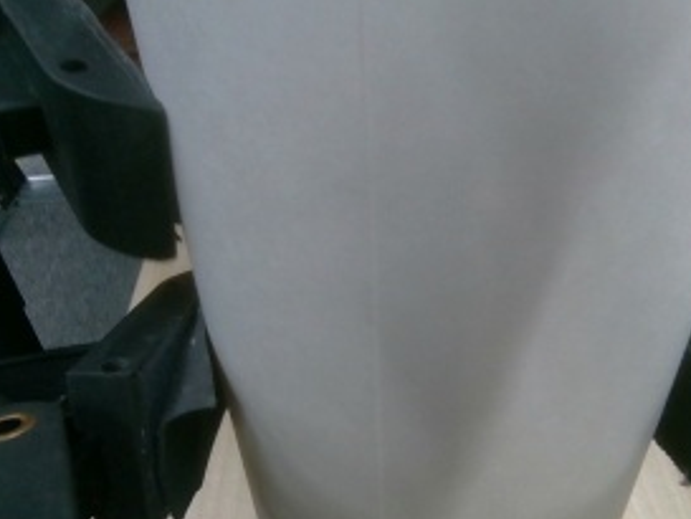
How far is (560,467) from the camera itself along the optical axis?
2.57 inches

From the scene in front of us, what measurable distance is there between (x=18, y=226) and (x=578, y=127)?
1.422m

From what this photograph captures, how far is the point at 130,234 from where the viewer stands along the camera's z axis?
0.070 metres

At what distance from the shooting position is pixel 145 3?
5.0 cm

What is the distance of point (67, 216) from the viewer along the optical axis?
49.53 inches

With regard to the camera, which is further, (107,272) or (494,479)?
(107,272)

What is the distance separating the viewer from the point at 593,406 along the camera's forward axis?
61mm

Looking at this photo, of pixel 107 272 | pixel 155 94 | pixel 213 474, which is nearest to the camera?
pixel 155 94

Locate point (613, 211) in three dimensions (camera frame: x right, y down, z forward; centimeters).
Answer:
(2.4, -0.4, 4.7)

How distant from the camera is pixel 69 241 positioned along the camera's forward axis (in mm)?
1206

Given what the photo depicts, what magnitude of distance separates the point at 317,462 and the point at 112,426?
25 millimetres

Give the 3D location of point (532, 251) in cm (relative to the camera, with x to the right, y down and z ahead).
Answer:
(1.7, -0.1, 4.8)

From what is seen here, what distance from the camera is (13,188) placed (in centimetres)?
127.0

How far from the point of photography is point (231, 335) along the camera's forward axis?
6.6 centimetres

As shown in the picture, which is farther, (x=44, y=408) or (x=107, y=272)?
(x=107, y=272)

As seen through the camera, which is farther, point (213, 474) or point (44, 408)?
point (213, 474)

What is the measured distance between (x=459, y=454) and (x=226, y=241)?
1.38 inches

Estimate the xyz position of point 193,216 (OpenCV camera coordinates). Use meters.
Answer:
(-0.018, -0.005, 0.065)

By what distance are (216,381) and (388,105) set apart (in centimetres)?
4.9

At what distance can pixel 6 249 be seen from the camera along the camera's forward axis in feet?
3.977

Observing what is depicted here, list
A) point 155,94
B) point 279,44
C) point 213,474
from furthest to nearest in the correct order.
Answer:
1. point 213,474
2. point 155,94
3. point 279,44

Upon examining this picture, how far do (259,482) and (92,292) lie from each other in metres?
1.136
